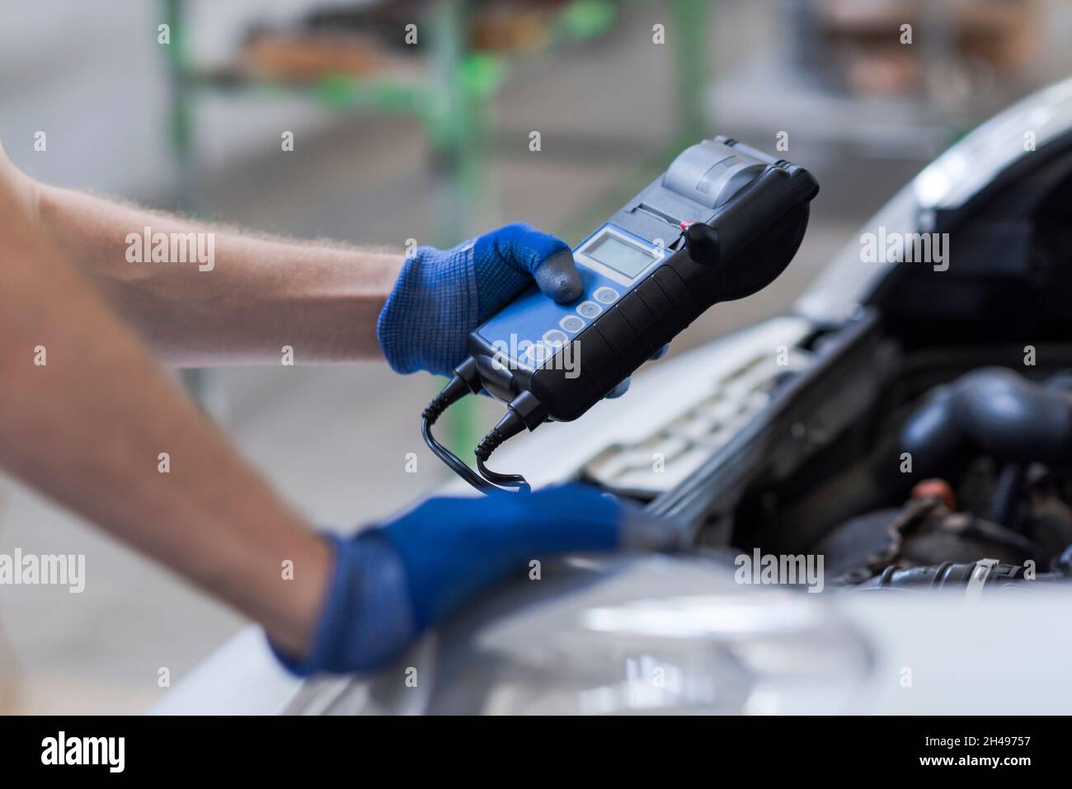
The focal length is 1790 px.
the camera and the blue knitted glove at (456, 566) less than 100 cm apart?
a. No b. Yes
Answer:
b. Yes
